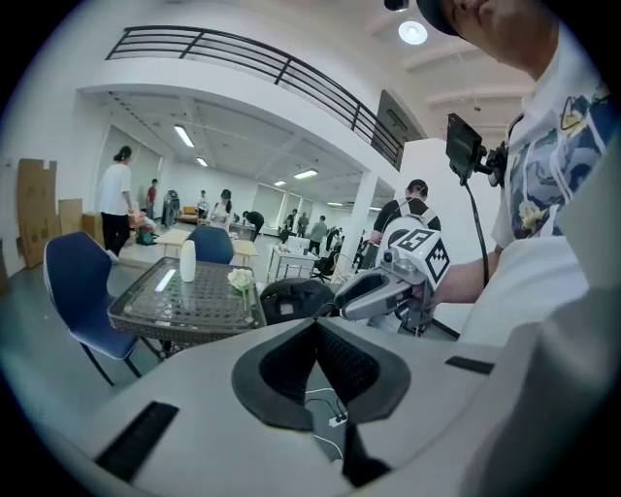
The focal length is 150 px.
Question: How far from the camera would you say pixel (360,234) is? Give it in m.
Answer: It's 2.895 m away.

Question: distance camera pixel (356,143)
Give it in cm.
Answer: 226.7 cm from the camera.

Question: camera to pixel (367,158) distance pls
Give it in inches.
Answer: 97.3 in from the camera.

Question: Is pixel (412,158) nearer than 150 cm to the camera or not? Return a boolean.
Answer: False

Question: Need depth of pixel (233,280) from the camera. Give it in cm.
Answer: Depth: 71.9 cm.

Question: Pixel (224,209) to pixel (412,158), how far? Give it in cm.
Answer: About 425.3 cm apart.

